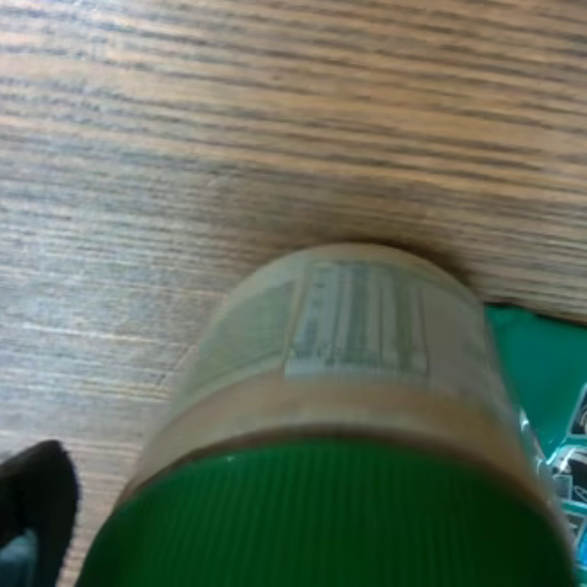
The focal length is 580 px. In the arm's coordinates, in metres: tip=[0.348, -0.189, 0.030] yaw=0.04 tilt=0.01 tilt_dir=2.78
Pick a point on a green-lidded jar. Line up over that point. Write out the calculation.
Green-lidded jar: at (340, 468)
Spot straight below the gripper: (371, 335)
Error right in the image ≈ -0.003 m
Error up in the image ≈ 0.021 m, after correcting for the viewing angle (in raw pixels, the point is below the landing spot)
Image right, in the arm's axes = (cos(yaw), sin(yaw)) = (cos(0.04), sin(0.04)) = (0.999, 0.040)
Image up, in the arm's axes = (-sin(yaw), cos(yaw)) = (-0.040, 0.999)
Move = error right × image right + error up × image up = -0.003 × (0.999, 0.040) + 0.021 × (-0.040, 0.999) = (-0.004, 0.021) m
Goal = tip + move = (0.348, -0.189) + (-0.004, 0.021) = (0.344, -0.168) m
Length of the move = √((-0.004)² + 0.021²) = 0.021 m
Lined up before moving (within 0.02 m)? 0.021 ≥ 0.02, so no
